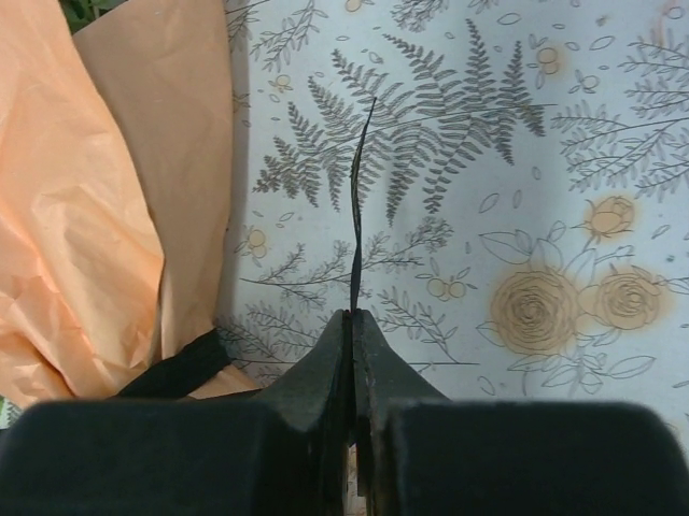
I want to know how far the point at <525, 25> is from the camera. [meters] 0.226 m
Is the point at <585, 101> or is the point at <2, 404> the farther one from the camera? the point at <2, 404>
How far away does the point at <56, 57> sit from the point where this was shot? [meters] 0.176 m
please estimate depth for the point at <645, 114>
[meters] 0.210 m
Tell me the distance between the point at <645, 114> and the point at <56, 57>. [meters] 0.249 m
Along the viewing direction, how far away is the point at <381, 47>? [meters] 0.248 m
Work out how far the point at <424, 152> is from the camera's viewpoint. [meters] 0.240 m
